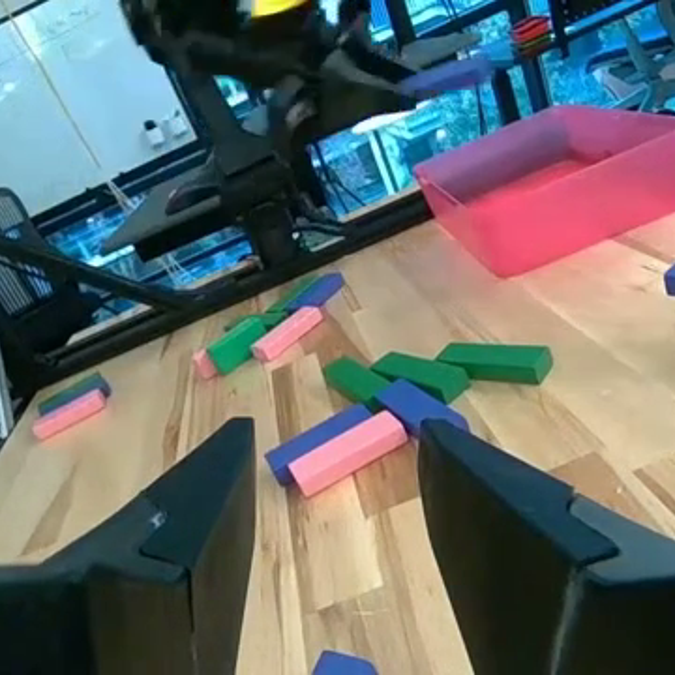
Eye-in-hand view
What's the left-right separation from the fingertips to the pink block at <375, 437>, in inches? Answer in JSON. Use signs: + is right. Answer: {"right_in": 1.5}
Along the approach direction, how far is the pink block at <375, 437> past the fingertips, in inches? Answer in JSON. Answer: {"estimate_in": 9.4}
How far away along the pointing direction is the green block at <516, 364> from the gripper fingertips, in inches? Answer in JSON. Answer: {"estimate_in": 10.2}
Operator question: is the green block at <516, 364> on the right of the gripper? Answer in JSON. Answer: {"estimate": true}
